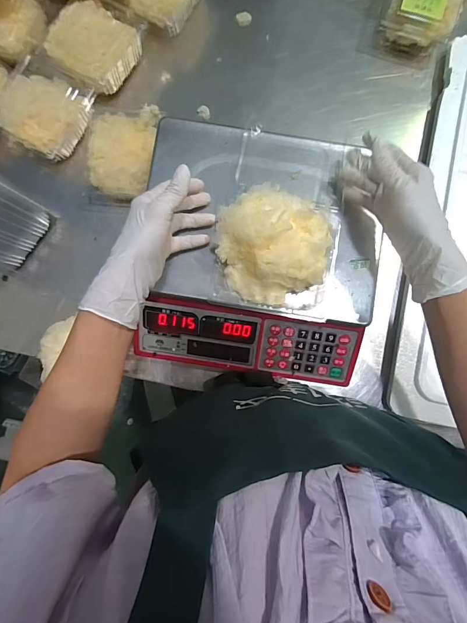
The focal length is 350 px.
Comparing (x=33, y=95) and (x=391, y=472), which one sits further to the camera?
(x=33, y=95)

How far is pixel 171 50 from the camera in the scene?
1.822 feet

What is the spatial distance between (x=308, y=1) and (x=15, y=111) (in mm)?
472

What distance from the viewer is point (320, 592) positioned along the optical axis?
16.9cm

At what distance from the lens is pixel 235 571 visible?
0.587ft

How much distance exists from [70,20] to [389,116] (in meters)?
0.489

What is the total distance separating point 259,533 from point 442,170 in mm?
518

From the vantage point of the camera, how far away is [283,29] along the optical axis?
526mm

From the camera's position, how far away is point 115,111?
1.626 feet

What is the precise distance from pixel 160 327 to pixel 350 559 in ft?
1.125

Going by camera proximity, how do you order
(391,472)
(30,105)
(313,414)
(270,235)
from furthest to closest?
(30,105)
(270,235)
(313,414)
(391,472)

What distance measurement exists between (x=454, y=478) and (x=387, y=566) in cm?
9.6

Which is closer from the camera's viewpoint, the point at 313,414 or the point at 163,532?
the point at 163,532

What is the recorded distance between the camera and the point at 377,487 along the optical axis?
0.228 m

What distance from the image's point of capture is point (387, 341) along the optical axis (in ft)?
1.636

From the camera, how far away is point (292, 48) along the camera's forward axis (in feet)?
1.738

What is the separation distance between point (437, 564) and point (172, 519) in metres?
0.152

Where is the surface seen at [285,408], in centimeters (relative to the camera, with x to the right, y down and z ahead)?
(4.6, 8.3, 30.1)

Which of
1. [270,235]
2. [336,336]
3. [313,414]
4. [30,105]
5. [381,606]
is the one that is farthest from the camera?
[30,105]

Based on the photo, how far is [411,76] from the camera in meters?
0.515

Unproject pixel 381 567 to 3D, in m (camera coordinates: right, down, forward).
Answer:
(0.081, 0.138, 0.188)

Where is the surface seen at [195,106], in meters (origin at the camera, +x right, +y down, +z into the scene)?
(-0.059, -0.326, 0.544)

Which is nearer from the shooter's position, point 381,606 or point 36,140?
point 381,606
